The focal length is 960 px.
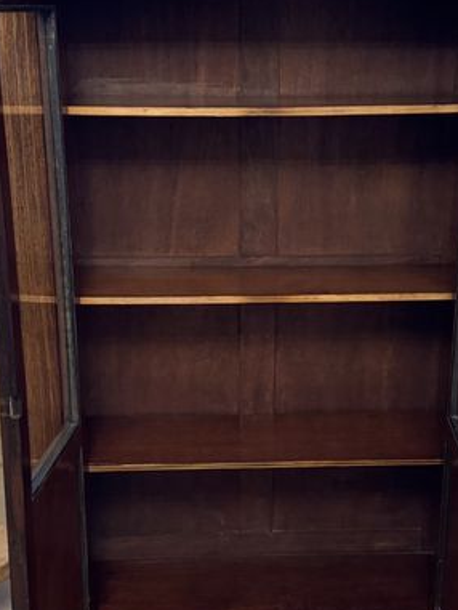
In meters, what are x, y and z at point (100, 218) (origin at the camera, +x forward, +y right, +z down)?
(2.11, -0.28, -0.19)

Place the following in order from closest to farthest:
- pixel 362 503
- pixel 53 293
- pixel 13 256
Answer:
pixel 13 256 → pixel 53 293 → pixel 362 503

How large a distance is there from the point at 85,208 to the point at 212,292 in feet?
1.28

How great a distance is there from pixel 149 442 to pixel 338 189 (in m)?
0.69

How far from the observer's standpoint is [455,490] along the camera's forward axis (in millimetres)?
2056

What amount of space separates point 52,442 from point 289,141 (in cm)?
82

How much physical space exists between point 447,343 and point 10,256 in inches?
41.5

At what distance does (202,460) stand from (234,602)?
443mm

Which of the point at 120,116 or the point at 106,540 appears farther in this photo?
the point at 106,540

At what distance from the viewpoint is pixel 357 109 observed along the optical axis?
1779mm

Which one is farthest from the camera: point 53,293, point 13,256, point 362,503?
point 362,503

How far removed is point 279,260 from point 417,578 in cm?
84

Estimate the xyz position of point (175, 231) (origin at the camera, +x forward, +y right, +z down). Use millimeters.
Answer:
(2127, -118, -161)

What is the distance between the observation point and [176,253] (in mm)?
2137

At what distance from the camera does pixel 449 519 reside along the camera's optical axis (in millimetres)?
2128

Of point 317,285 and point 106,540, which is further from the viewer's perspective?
point 106,540

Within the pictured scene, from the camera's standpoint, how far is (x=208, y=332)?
220 centimetres

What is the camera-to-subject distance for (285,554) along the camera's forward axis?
2.34m

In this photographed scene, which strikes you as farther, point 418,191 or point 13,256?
point 418,191

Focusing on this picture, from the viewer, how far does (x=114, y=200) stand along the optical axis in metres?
2.10

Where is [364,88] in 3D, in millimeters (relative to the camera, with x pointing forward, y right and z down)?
(2052, 288, -457)

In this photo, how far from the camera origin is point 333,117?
2.06 m

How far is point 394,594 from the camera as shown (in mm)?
2233
